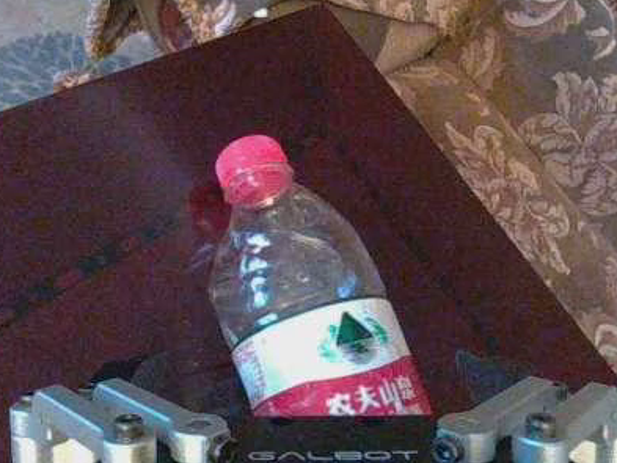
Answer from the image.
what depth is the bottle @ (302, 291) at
22.9 centimetres
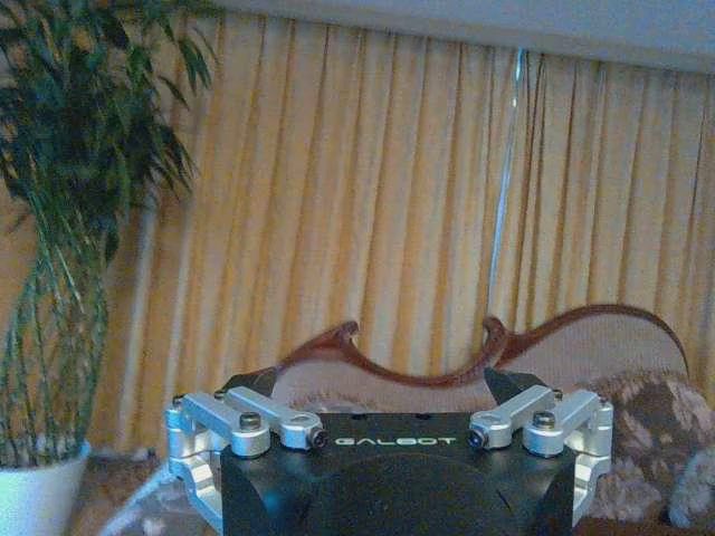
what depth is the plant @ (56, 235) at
147.7 centimetres
